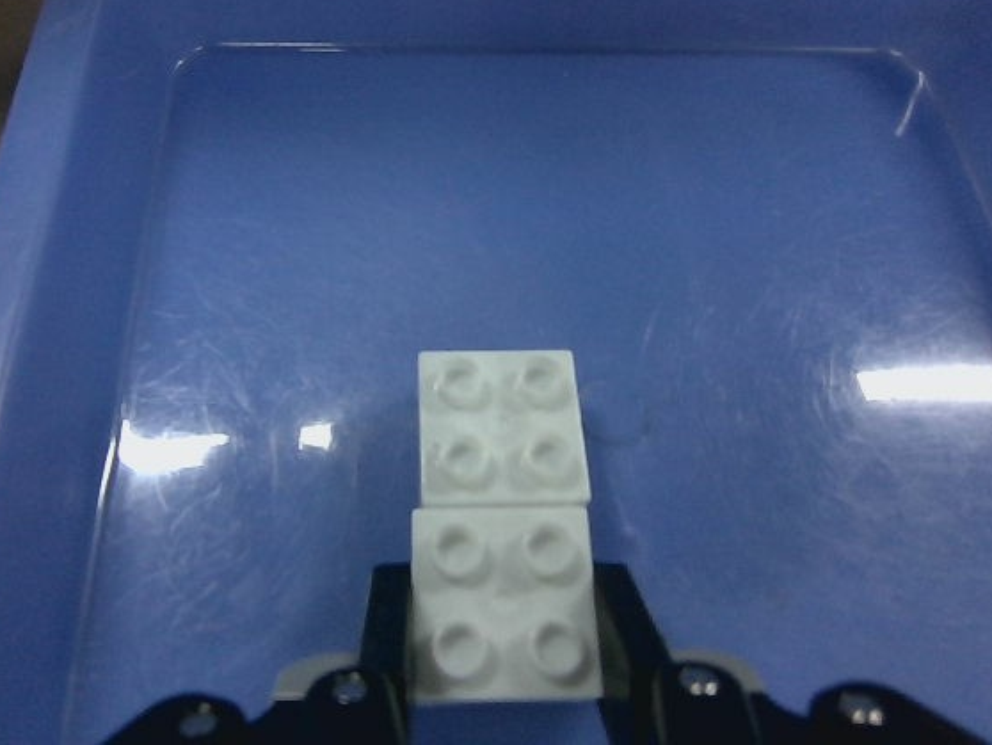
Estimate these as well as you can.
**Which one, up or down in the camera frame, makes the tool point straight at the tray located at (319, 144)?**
Up

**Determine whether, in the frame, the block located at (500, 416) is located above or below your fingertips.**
Above

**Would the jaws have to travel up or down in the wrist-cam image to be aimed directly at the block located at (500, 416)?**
Up

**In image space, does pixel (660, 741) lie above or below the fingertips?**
Below

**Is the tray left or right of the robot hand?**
Left

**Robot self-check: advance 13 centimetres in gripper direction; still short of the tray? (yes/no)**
No

